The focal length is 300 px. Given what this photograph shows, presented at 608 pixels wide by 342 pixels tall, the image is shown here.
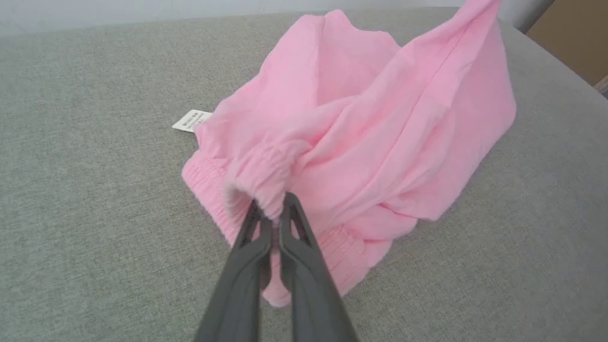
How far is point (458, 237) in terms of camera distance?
21.9cm

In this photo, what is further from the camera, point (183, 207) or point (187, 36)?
point (187, 36)

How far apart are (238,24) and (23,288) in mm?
296

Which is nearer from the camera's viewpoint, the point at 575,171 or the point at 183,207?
the point at 183,207

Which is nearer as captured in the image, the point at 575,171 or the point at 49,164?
the point at 49,164

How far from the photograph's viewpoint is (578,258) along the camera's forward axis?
0.249 m

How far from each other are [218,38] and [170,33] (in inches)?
1.90

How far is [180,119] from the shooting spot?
0.696 feet

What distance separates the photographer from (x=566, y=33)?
2.949 feet

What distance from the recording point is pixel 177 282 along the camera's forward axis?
0.153m

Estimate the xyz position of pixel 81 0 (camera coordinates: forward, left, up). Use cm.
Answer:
(36.2, 29.5, 22.7)

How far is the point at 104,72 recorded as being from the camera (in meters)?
0.229

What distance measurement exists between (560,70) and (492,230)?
1.282 ft

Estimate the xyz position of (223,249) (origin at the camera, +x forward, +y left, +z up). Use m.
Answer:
(0.168, 0.046, -0.044)

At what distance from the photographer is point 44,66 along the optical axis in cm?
22.2

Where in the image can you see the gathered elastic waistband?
[264,174]

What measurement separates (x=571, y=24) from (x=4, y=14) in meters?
1.322

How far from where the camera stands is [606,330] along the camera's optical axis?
0.222 meters
